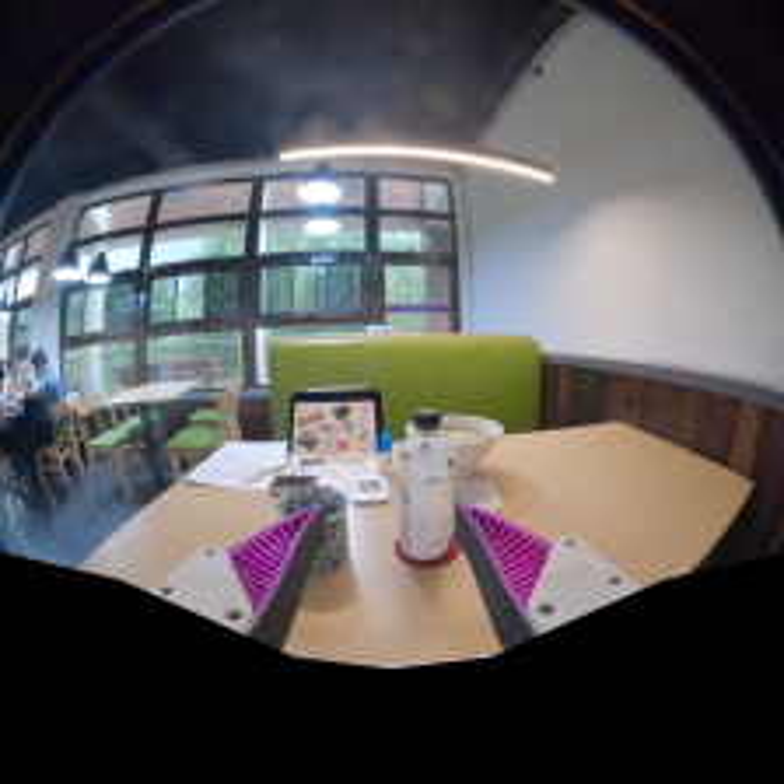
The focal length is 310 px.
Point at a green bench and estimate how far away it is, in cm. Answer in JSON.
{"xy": [414, 376], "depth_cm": 139.8}
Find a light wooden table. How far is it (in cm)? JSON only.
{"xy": [596, 491], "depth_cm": 47.5}
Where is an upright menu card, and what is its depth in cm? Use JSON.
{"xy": [334, 428], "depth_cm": 80.2}
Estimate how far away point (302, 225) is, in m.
2.873
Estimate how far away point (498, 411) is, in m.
1.518
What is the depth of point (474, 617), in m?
0.251
